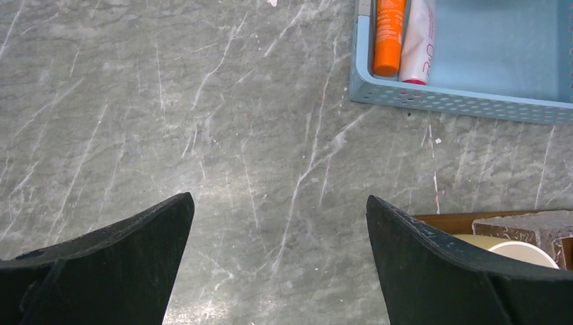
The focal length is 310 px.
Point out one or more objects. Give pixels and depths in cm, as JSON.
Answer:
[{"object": "white toothpaste", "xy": [417, 36], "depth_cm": 34.2}]

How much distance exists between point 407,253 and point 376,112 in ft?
0.944

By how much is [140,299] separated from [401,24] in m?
0.369

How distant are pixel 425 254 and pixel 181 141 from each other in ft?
1.002

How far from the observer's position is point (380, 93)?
1.044ft

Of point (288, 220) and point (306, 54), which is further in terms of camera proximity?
point (306, 54)

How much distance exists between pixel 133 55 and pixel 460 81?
1.279 ft

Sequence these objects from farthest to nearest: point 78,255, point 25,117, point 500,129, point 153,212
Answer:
point 500,129, point 25,117, point 153,212, point 78,255

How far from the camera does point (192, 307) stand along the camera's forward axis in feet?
1.061

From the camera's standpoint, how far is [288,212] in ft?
1.120

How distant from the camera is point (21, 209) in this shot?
32.2 cm

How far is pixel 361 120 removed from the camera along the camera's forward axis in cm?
35.9

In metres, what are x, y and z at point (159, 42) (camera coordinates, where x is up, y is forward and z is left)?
(0.137, 0.352, 0.146)

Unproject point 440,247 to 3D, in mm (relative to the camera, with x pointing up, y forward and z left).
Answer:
(-23, 83, -42)

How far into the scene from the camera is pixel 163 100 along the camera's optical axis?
345mm

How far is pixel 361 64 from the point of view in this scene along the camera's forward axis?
0.279 meters

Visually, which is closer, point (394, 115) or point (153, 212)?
point (153, 212)

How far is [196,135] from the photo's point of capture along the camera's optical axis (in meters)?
0.343
